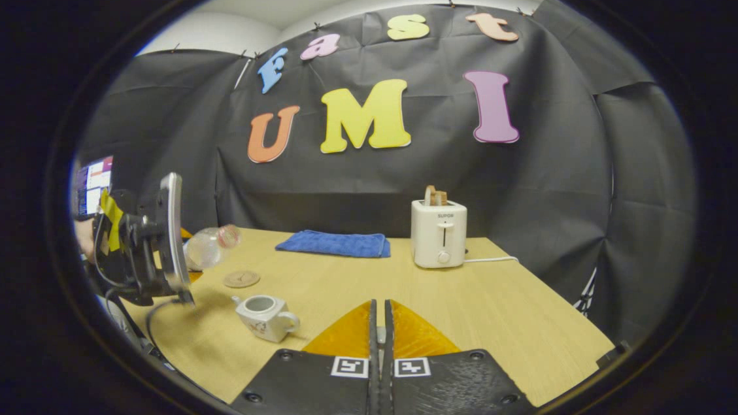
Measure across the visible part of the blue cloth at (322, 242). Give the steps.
True size ≈ 36.3 cm
Edge pixels: (284, 241), (390, 246)
Size in pixels = √((390 − 284)² + (246 − 241)²) = 106 px
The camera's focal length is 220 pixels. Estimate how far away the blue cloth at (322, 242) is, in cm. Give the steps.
Depth = focal length × true size / size in pixels = 220 × 36.3 / 106 = 75.3 cm
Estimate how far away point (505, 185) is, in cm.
62.9
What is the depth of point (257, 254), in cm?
60.6
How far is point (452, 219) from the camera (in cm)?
47.5
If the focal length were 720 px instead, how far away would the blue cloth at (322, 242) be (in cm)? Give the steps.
Depth = focal length × true size / size in pixels = 720 × 36.3 / 106 = 246.6 cm
